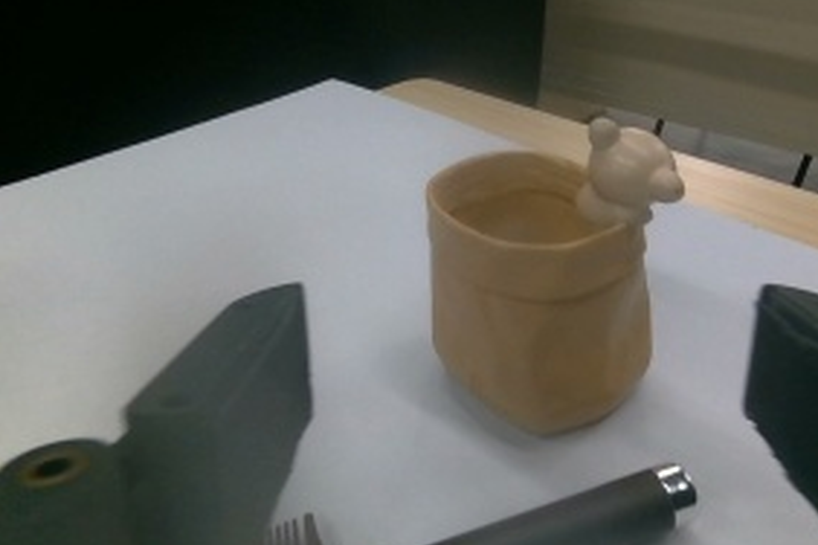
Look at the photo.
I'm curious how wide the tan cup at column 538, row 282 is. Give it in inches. Roughly 2.9 inches.
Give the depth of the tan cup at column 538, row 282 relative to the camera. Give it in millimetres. Roughly 192 millimetres.
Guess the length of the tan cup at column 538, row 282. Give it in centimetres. Roughly 10.6 centimetres.
